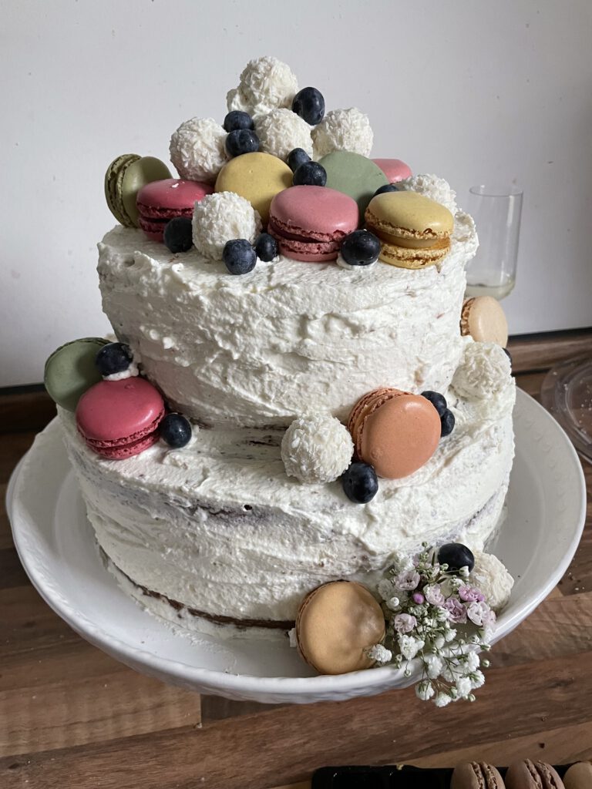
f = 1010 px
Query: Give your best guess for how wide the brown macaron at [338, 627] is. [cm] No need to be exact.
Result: 4 cm
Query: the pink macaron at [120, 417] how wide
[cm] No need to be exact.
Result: 5 cm
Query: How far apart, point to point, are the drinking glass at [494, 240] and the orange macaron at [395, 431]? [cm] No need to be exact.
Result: 29 cm
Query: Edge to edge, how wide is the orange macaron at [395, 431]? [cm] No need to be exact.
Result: 4 cm
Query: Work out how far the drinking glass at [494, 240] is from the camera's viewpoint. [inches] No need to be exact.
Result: 29 in
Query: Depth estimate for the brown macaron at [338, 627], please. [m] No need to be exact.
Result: 0.49 m
